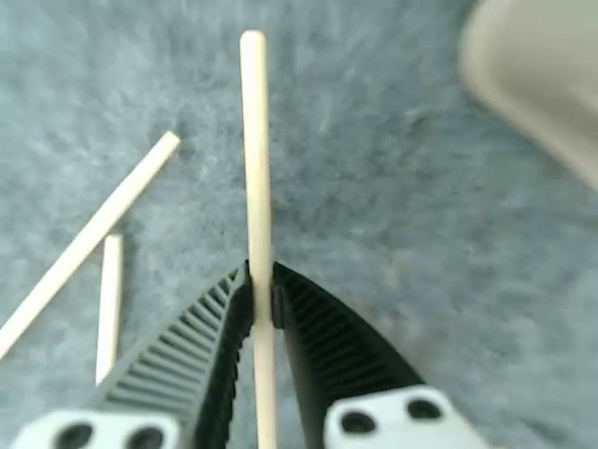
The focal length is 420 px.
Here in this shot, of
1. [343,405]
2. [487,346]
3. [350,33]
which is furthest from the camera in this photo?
[487,346]

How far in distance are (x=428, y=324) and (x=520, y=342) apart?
3.2cm

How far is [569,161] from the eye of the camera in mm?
115

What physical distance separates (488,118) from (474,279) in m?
0.051

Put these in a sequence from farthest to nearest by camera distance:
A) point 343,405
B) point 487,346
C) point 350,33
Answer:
1. point 487,346
2. point 350,33
3. point 343,405

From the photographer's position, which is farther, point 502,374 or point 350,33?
point 502,374

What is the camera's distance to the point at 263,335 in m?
0.130

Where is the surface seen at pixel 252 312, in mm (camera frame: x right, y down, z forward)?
(-12, 27, 126)

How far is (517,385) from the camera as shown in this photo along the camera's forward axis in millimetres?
153

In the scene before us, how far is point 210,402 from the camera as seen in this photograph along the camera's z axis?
85 mm

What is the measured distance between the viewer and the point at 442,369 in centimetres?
15.2

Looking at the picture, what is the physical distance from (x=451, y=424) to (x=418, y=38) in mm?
85

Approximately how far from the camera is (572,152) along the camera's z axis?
0.114 meters

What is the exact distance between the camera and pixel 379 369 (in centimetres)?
8.8

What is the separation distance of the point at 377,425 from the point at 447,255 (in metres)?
0.073

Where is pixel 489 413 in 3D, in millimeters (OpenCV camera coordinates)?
(73, 71, 159)

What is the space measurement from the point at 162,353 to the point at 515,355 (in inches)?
4.72

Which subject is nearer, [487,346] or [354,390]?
[354,390]

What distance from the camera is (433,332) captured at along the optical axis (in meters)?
0.146

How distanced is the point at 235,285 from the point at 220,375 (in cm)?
2.9

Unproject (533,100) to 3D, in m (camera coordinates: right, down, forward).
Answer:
(0.061, -0.031, 0.108)

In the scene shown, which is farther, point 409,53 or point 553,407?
point 553,407

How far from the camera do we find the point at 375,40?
0.105 m
